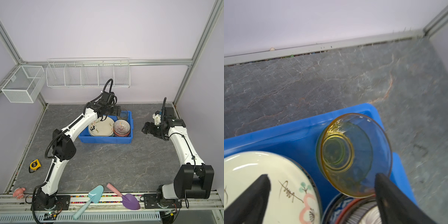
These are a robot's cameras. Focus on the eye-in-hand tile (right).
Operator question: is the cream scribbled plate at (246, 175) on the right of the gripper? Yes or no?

No.

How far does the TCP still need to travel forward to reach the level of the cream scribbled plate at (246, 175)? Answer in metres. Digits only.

0.070

